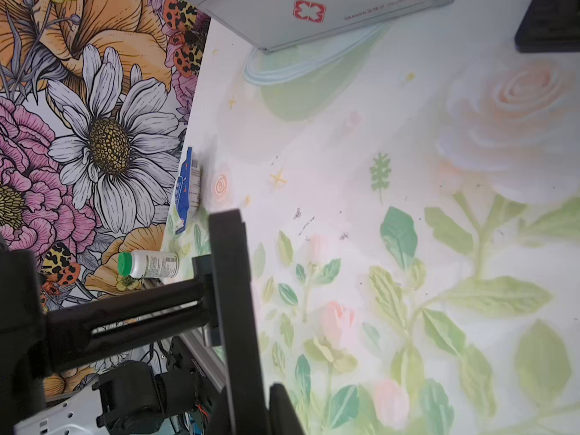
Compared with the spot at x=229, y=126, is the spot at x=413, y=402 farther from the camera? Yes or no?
no
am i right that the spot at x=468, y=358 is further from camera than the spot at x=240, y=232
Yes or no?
yes
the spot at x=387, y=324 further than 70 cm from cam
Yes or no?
no
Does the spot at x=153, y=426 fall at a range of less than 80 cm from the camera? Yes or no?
yes
